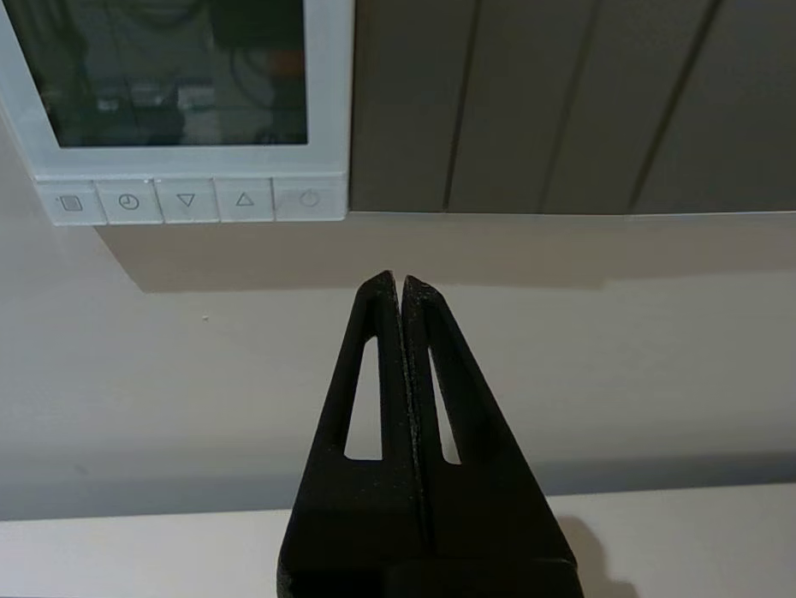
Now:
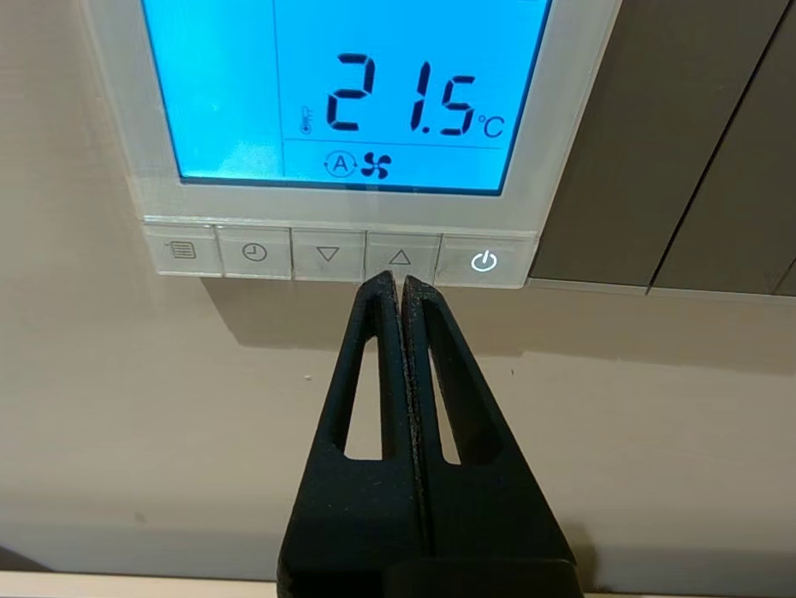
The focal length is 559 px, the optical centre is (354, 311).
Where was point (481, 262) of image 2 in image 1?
[307, 200]
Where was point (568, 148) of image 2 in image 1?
[349, 104]
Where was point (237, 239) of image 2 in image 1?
[113, 191]
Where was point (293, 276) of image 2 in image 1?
[163, 220]
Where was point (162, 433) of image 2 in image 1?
[87, 380]
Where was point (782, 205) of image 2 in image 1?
[521, 140]
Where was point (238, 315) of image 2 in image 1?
[134, 264]
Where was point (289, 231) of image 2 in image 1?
[152, 182]
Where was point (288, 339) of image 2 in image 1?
[181, 283]
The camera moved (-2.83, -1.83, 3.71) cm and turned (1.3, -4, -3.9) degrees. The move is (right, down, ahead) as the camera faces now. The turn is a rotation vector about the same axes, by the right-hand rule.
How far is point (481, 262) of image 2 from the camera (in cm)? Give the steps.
Same point in image 1: (307, 200)
Lens distortion: small
Corrected for the turn = (307, 200) rotated by (-1.3, 4, 3.9) degrees = (353, 212)
Shift in x = 353 - 481 = -128 px
Pixels from centre = 353 - 354 = -1 px
Depth = (focal length * move right - pixels from centre * move ahead) / shift = (559 * (-2.83) - (-1) * 3.71) / (-128) = (-1581.97 - (-3.71)) / (-128) = -1578.26 / (-128) = 12.3 cm
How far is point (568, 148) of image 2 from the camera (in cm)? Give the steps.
Same point in image 1: (349, 104)
Lens distortion: small
Corrected for the turn = (349, 104) rotated by (-1.3, 4, 3.9) degrees = (402, 119)
Shift in x = 402 - 568 = -166 px
Pixels from centre = 402 - 354 = 48 px
Depth = (focal length * move right - pixels from centre * move ahead) / shift = (559 * (-2.83) - 48 * 3.71) / (-166) = (-1581.97 - 178.08) / (-166) = -1760.05 / (-166) = 10.6 cm
